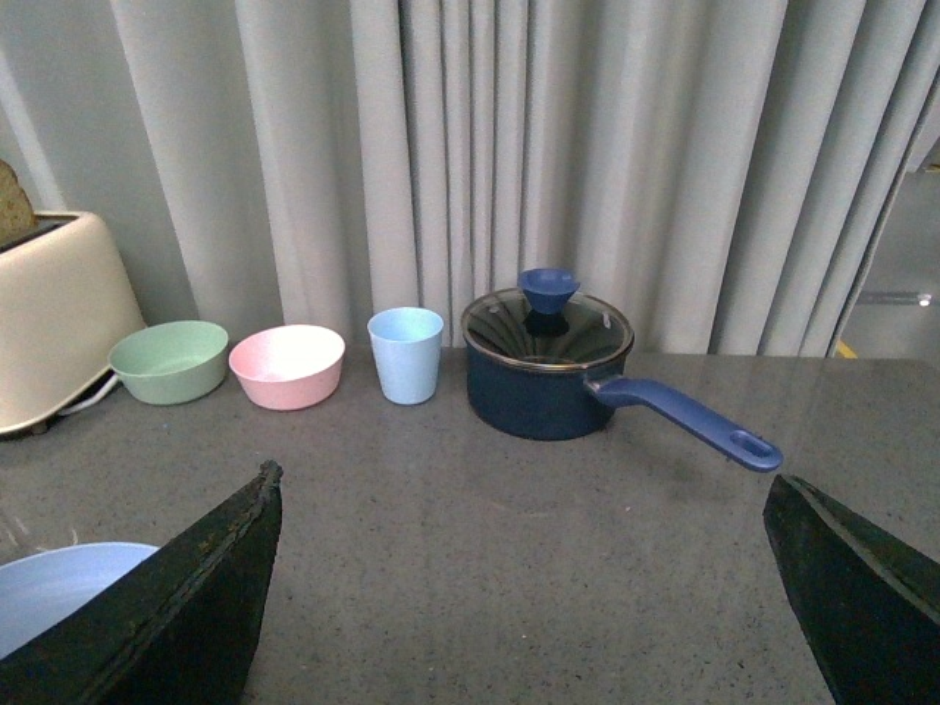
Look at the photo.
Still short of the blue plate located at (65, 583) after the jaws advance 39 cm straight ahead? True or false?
false
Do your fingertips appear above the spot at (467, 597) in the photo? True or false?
true
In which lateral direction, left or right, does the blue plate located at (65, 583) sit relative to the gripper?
left
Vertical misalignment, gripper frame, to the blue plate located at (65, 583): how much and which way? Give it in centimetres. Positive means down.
24.8
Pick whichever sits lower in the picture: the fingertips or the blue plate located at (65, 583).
the blue plate located at (65, 583)
